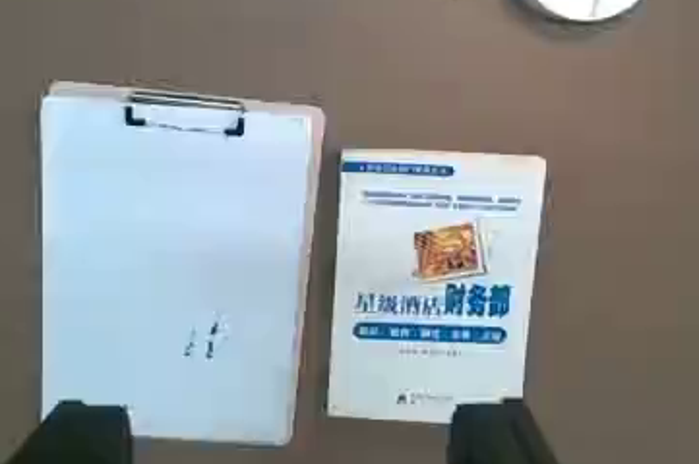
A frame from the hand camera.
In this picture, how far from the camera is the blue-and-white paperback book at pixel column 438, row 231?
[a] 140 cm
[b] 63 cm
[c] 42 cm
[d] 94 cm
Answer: [b] 63 cm
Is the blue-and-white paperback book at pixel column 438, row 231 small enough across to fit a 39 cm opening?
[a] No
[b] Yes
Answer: [b] Yes
